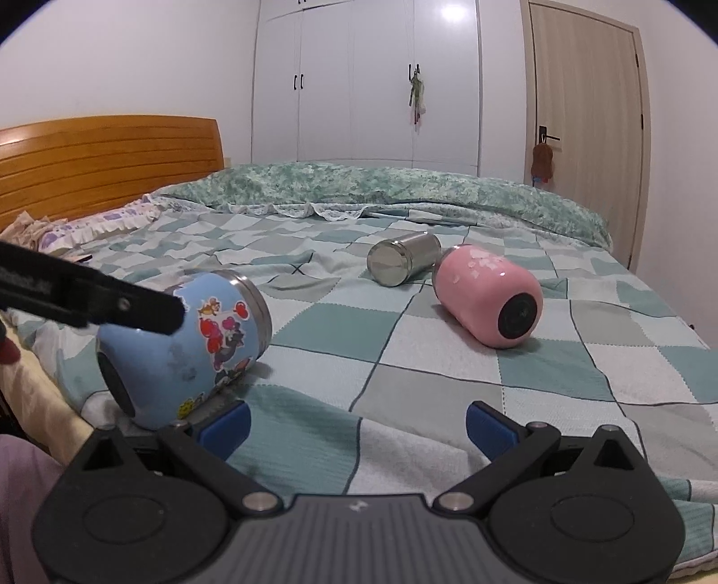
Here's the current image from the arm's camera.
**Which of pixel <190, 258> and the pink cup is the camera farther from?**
pixel <190, 258>

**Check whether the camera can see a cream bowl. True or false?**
False

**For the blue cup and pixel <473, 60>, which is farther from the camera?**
pixel <473, 60>

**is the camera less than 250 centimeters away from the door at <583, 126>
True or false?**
True

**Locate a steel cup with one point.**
<404, 258>

